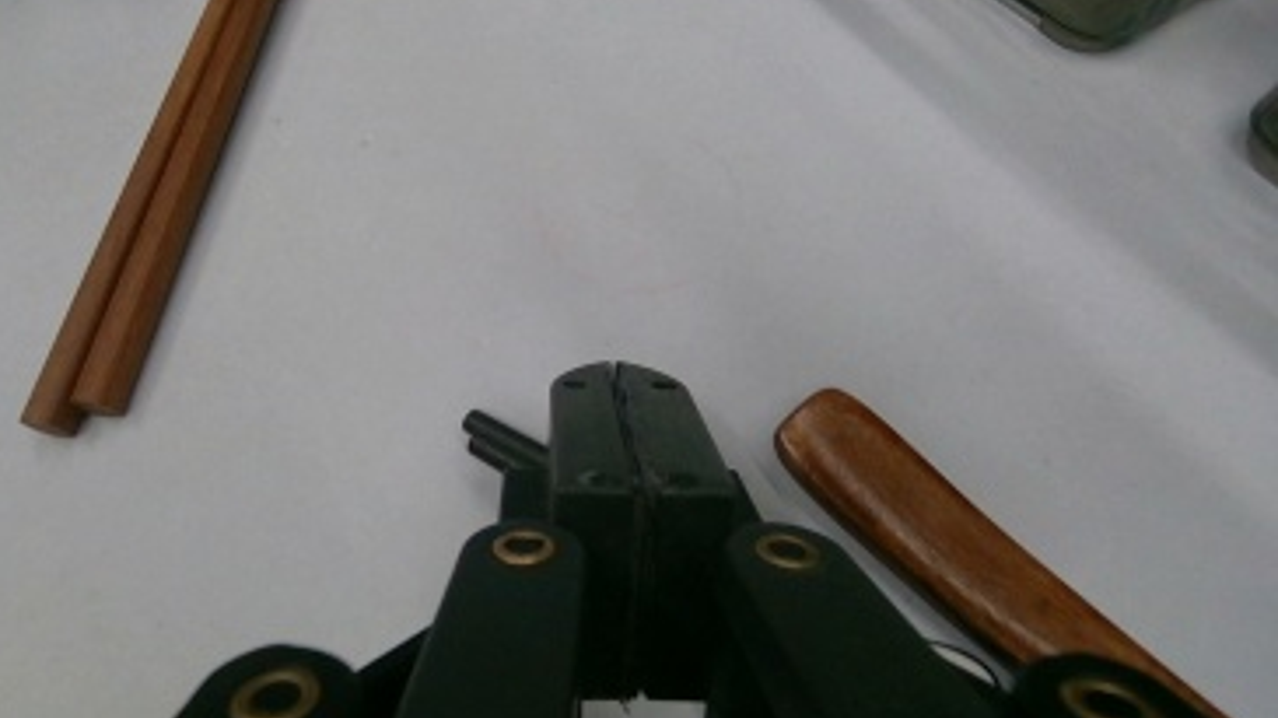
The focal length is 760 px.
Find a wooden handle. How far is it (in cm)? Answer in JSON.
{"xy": [863, 471], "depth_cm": 11.5}
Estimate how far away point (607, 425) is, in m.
0.08
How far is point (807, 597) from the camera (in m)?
0.06
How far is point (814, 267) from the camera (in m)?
0.14
